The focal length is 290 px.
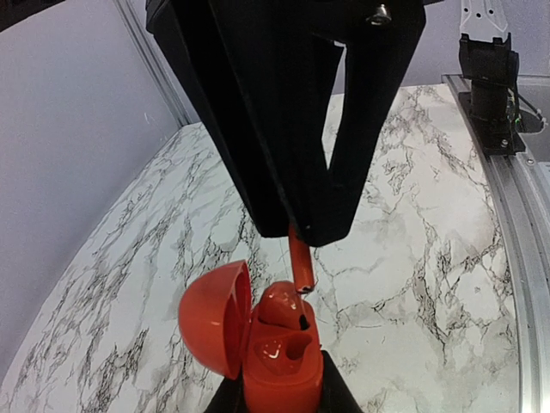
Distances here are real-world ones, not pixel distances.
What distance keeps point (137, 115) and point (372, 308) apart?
0.73 meters

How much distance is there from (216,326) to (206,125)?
0.05m

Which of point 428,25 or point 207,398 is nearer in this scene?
point 207,398

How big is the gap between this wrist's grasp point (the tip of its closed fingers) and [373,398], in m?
0.15

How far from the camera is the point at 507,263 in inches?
8.61

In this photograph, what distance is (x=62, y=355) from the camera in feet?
1.02

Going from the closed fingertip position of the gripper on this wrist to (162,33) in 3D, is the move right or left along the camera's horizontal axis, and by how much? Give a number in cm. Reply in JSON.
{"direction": "left", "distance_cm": 3.5}

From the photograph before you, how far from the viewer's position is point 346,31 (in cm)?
6.5

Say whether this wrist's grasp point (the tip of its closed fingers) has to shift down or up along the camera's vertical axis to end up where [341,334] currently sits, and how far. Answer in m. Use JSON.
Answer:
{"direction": "down", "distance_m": 0.054}

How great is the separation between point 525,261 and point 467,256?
0.214 feet

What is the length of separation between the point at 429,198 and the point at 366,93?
278 millimetres

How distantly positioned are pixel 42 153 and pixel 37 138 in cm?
3.5

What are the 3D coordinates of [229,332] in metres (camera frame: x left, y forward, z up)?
(0.013, 0.067, -0.030)

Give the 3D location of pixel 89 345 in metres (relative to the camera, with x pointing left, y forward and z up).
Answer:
(0.263, 0.312, -0.184)

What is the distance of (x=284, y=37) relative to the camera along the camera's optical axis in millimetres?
48

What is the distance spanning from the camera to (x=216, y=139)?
78 mm

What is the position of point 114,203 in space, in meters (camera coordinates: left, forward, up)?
(0.382, 0.595, 0.020)

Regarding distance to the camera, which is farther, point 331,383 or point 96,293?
point 96,293

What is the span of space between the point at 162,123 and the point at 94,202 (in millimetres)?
317

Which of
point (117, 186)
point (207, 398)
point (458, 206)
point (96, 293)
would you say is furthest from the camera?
point (117, 186)

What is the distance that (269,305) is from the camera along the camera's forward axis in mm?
84

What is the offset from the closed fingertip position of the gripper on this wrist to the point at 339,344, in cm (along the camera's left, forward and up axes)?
(-5.0, 13.7, -6.1)

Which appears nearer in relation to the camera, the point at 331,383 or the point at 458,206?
the point at 331,383

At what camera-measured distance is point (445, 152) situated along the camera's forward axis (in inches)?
13.83

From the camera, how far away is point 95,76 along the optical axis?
0.56 m

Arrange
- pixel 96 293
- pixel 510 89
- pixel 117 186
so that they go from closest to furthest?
pixel 510 89, pixel 96 293, pixel 117 186

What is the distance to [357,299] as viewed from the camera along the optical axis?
0.26 meters
